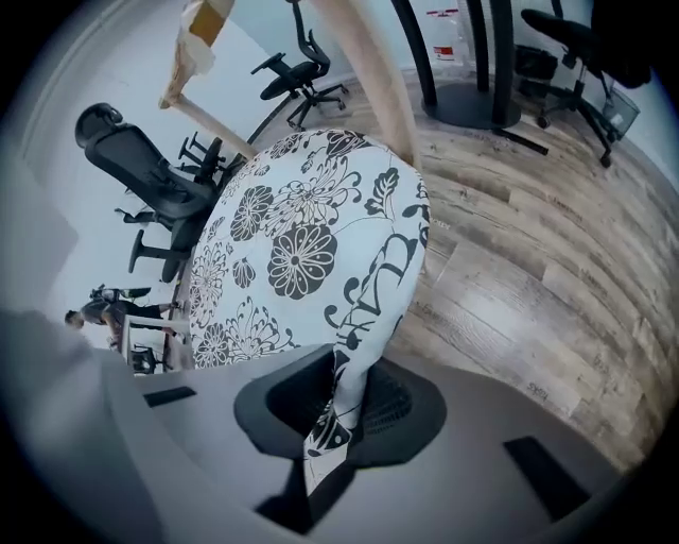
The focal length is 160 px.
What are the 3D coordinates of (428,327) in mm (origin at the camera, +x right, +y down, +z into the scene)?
(268, 188, 448)

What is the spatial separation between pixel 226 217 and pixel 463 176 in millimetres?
751

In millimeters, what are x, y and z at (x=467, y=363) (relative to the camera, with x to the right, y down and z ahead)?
(375, 288, 365)

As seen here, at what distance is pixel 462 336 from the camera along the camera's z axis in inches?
15.52

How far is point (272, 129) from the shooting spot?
160.8 cm

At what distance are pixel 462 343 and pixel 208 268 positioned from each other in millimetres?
658

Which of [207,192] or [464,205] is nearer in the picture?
[464,205]

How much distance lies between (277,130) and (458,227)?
2.14 meters

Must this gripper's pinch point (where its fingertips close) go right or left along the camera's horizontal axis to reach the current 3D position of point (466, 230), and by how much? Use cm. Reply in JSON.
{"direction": "right", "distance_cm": 42.1}

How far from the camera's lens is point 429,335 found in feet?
1.45

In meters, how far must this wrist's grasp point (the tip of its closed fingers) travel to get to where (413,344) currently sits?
0.46

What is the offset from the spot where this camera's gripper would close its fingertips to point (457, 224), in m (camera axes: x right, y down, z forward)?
(0.399, -0.198, 0.360)

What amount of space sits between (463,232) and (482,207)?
0.408 ft

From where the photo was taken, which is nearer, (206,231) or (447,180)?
(206,231)

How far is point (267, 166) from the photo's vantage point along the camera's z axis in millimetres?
178

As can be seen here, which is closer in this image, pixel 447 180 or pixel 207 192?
pixel 447 180

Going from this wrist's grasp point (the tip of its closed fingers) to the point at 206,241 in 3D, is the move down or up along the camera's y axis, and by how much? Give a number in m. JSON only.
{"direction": "up", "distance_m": 0.103}

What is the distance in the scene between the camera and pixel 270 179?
0.17 metres

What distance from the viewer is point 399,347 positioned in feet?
1.55

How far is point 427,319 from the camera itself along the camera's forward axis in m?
0.46

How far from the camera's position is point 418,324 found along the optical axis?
464 millimetres

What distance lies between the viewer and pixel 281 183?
0.526 feet

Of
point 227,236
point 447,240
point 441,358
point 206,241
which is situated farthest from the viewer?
point 447,240

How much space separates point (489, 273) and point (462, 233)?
0.16m

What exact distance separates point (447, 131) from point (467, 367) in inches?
38.21

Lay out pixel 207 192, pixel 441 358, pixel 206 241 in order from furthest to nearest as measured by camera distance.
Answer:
pixel 207 192
pixel 441 358
pixel 206 241

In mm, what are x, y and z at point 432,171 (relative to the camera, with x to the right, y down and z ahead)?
(367, -389, 547)
